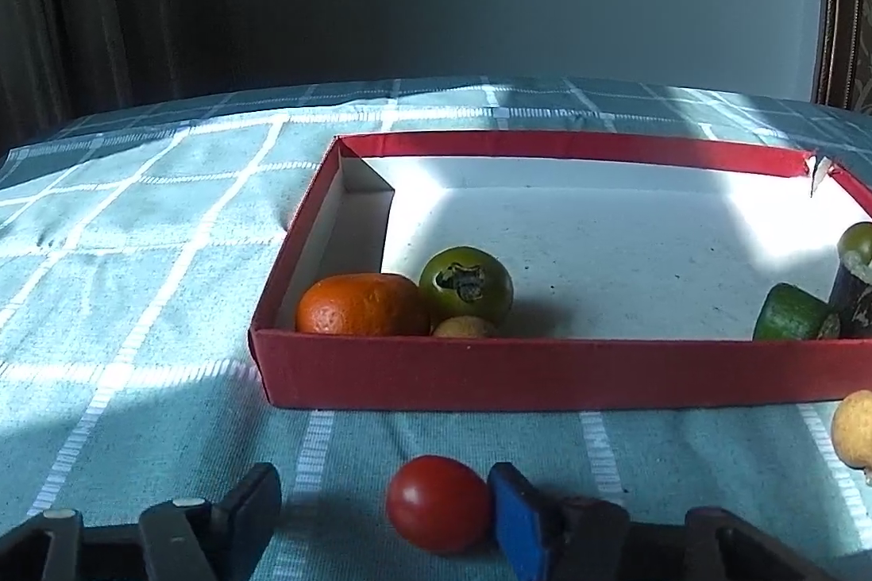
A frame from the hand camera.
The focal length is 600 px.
Question: Estimate the physical length of the orange from the picture. (Unit: cm) Roughly is fine. Digits only.
Answer: 4

Question: For this photo, is the red box or the red tomato closer to the camera?
Answer: red tomato

